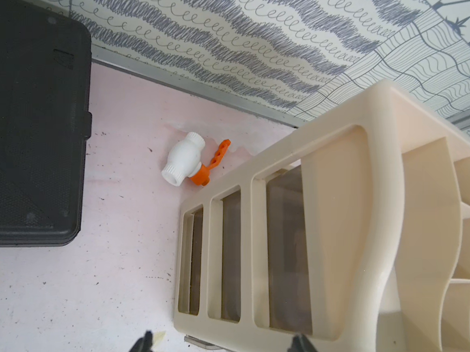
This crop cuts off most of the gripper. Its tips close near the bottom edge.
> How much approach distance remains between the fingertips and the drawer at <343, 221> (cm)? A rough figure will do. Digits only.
8
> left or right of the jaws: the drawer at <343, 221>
right
